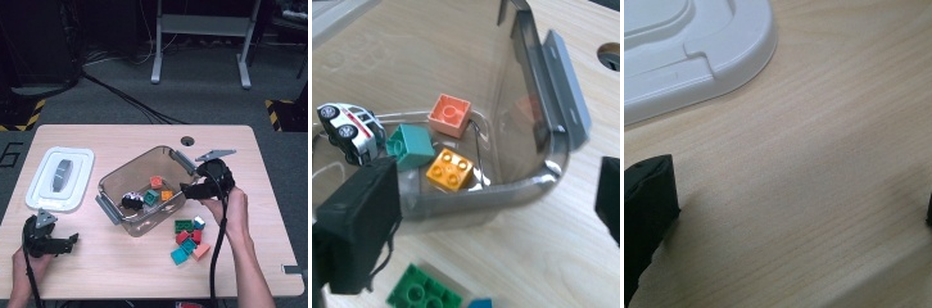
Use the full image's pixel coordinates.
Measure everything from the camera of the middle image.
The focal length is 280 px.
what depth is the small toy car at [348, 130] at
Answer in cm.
It's about 24 centimeters away.
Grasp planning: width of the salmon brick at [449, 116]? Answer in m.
0.04 meters, roughly.
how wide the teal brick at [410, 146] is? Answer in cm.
Looks like 4 centimeters.
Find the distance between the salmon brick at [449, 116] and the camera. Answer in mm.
Roughly 266 millimeters from the viewpoint.
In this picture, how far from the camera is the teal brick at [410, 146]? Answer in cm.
25 centimeters.
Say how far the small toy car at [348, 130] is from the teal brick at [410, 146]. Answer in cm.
roughly 5 centimeters
